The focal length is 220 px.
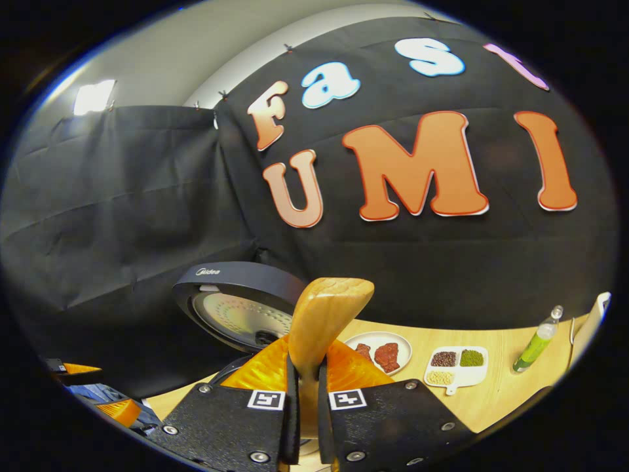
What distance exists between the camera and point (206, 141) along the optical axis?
960 mm

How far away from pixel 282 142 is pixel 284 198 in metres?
0.254

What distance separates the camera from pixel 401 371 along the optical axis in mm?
370

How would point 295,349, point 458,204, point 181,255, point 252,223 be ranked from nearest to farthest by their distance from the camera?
point 295,349 → point 458,204 → point 181,255 → point 252,223

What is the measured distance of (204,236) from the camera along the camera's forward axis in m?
0.904

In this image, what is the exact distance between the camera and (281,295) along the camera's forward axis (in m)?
0.190

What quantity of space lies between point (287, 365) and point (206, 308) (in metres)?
0.230

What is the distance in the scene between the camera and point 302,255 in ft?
2.726

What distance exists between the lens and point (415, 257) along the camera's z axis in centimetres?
54.6

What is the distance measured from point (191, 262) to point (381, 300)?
0.816 metres

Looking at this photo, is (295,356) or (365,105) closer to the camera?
(295,356)

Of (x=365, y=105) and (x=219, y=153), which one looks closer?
(x=365, y=105)

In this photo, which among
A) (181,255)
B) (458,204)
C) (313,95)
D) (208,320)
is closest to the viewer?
(208,320)

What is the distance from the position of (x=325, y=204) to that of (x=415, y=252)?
13.10 inches

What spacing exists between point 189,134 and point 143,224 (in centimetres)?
62.2

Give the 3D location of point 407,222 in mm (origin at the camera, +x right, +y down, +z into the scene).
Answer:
(256, -42, 535)

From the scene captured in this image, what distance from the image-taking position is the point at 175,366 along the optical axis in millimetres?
654

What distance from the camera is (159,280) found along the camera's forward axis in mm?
731

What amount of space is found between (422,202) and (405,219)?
0.075 m

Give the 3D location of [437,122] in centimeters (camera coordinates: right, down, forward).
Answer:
(32.0, -33.1, 39.5)

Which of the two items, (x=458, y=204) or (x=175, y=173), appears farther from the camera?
(x=175, y=173)

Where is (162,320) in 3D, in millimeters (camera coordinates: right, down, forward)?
(-704, 445, 717)

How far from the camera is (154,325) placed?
2.290 ft
